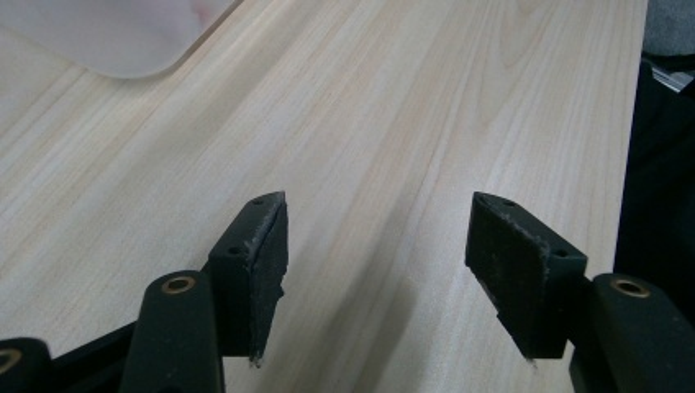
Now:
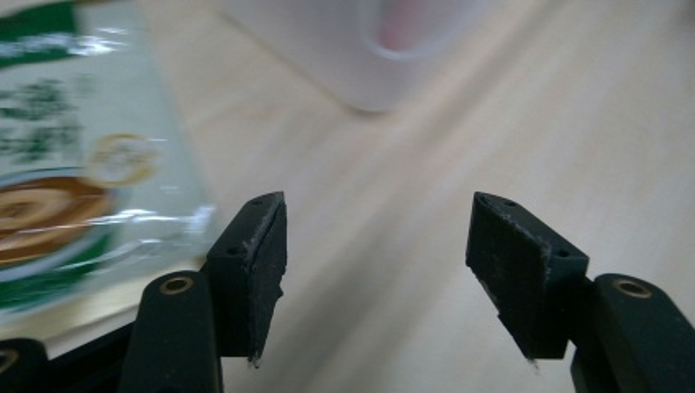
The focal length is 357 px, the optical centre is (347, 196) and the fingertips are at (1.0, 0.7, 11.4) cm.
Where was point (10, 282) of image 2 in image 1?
out of view
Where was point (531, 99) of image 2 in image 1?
[351, 39]
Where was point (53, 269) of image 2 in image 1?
out of view
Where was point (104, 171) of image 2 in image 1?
out of view
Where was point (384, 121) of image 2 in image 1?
[155, 90]
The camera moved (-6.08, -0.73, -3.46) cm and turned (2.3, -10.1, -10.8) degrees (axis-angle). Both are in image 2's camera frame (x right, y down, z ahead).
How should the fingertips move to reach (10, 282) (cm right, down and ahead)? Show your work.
Match in image 1: out of view, so can't triangulate
Estimated depth: about 12.8 cm
Right of the camera = (x - centre x) * depth / focal length = (10 - 347) * 12.8 / 357 = -12.1 cm
Down from the camera = (y - centre y) * depth / focal length = (282 - 196) * 12.8 / 357 = 3.1 cm
Offset = (right, down, depth) - fingertips = (-12.1, 3.1, 12.8) - (1.0, 0.7, 11.4) = (-13.1, 2.4, 1.4) cm
Between the fingers? no
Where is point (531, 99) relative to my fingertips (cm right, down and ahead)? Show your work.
Match in image 1: (351, 39)
Lens distortion: small
With the camera's turn undone = (351, 39) rotated by (-2.3, 10.1, 10.8) degrees = (442, 62)
Shift in x = 442 - 531 = -89 px
Pixels from centre = 442 - 347 = 95 px
Depth = (focal length * move right - pixels from centre * move ahead) / shift = (357 * (-6.08) - 95 * (-3.46)) / (-89) = (-2170.56 - (-328.7)) / (-89) = -1841.86 / (-89) = 20.7 cm
Right of the camera: about 10.8 cm
Down from the camera: about -5.7 cm
Offset = (right, down, depth) - fingertips = (10.8, -5.7, 20.7) - (1.0, 0.7, 11.4) = (9.8, -6.4, 9.3) cm
Between the fingers? no
